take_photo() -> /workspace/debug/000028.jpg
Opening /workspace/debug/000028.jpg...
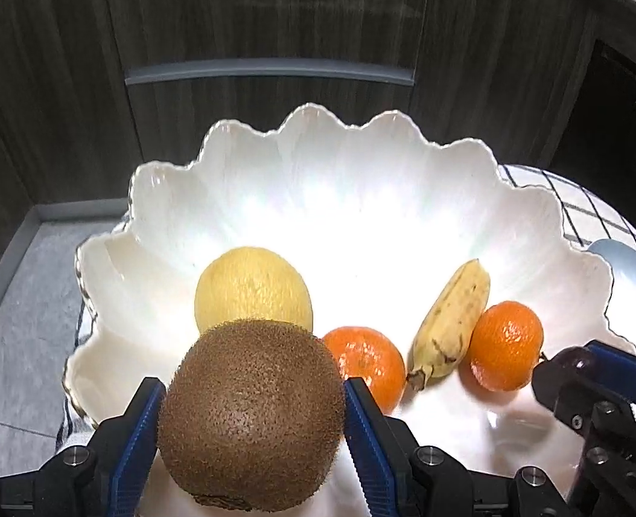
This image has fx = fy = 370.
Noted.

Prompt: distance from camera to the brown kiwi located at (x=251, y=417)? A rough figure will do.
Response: about 87 mm

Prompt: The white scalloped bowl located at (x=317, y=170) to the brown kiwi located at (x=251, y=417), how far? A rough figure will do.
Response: about 200 mm

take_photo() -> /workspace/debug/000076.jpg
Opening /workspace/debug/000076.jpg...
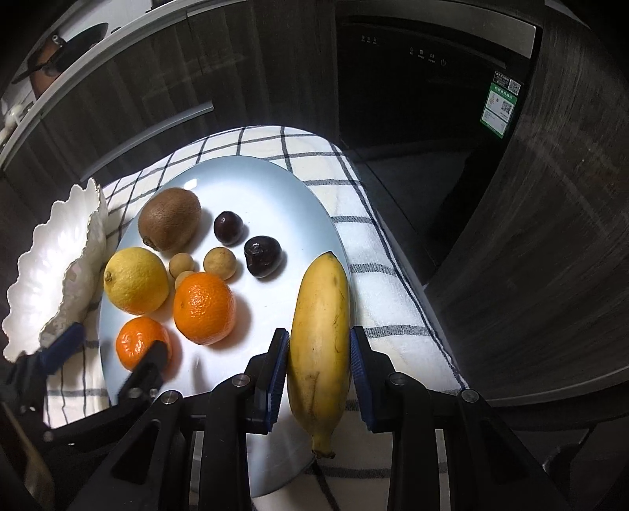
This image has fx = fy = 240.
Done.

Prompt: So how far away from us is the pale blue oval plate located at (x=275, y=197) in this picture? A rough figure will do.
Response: about 217 mm

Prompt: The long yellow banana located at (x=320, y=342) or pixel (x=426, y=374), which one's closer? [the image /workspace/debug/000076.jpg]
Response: the long yellow banana located at (x=320, y=342)

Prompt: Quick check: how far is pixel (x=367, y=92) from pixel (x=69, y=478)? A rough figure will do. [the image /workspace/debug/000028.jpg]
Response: about 786 mm

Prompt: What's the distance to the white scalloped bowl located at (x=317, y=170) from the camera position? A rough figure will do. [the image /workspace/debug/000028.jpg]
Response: about 258 mm

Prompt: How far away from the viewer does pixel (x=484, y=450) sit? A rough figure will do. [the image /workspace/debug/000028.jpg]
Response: about 164 mm

